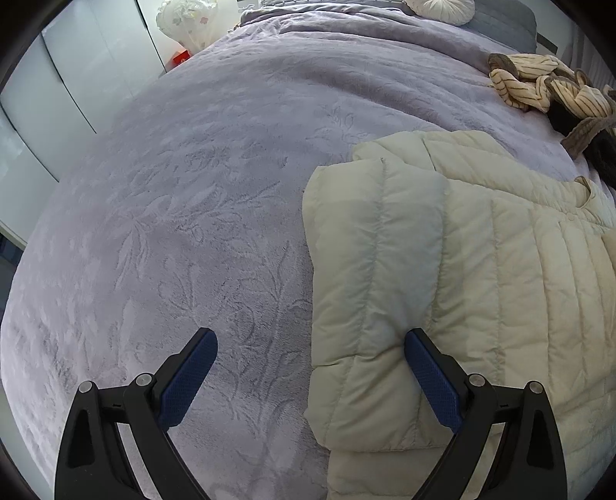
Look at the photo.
Could you estimate how far the jacket near 443,276 is from the camera? 0.102 m
camera to the spot at pixel 401,353 distance pls 0.095 m
How far from the camera would you say the bed near 173,192 is? 0.198 m
